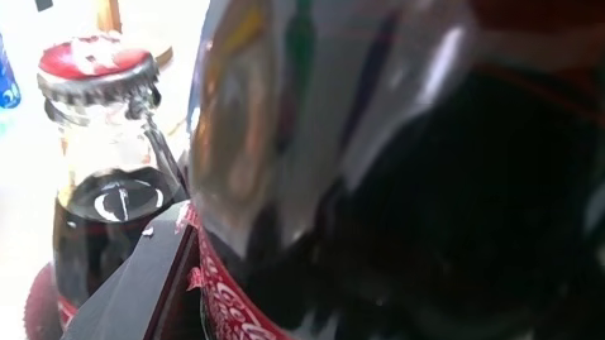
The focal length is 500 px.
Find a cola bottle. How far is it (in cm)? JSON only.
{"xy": [120, 180], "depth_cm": 14.5}
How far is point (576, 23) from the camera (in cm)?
4.2
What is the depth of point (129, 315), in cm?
6.2
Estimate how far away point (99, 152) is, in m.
0.138
